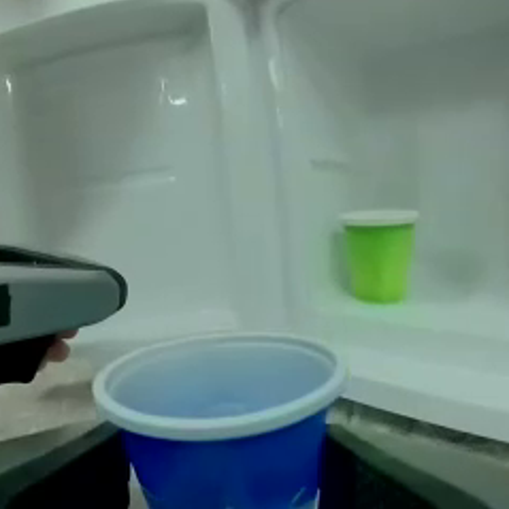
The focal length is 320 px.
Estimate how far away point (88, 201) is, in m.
0.313
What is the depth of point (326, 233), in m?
0.320
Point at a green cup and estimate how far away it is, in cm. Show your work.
Position in the image: (380, 256)
Edge pixels: (346, 256), (412, 256)
Apparent size = 412 - 346 = 66 px
True size ≈ 6.0 cm
Depth = focal length · true size / apparent size = 320 · 6.0 / 66 = 29.1 cm
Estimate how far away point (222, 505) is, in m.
0.068
